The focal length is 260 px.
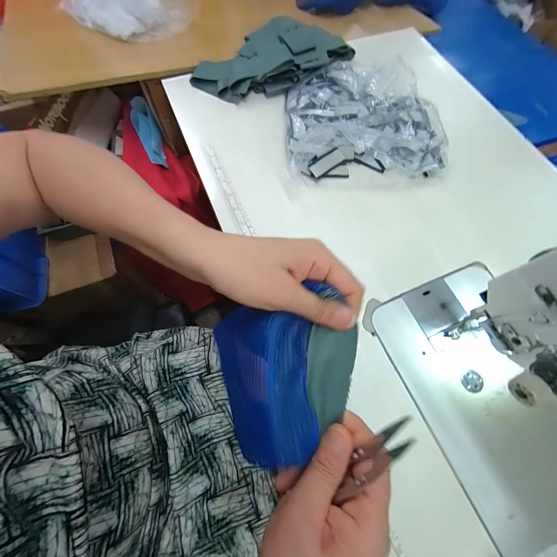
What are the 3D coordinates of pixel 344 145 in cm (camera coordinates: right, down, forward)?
(10.0, -20.2, 39.0)

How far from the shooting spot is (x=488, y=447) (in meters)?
0.259

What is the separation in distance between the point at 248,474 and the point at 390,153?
20.45 inches

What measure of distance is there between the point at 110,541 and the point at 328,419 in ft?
1.017

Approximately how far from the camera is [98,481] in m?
0.286

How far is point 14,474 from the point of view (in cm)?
20.4

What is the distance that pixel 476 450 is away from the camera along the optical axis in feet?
0.851

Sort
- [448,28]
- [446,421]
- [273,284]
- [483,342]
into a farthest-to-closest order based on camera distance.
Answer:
[448,28] → [483,342] → [446,421] → [273,284]

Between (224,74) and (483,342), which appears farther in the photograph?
(224,74)

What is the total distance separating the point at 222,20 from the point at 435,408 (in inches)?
30.08

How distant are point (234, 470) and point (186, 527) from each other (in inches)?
3.23

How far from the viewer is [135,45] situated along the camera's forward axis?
0.483 m

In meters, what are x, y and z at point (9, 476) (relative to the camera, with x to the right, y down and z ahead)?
(-0.210, 0.154, 0.201)

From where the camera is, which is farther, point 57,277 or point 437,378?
point 57,277

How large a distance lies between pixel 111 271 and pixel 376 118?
557mm

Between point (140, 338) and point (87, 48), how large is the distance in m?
0.584

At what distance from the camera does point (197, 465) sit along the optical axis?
371 mm

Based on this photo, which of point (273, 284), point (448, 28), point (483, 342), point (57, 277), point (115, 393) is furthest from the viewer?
point (448, 28)

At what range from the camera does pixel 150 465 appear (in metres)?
0.338

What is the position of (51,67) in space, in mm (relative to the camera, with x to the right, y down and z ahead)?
(-485, -450, 550)

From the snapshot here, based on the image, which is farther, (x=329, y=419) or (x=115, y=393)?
(x=115, y=393)

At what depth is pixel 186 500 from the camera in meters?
0.345

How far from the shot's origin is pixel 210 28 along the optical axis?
1.714 feet
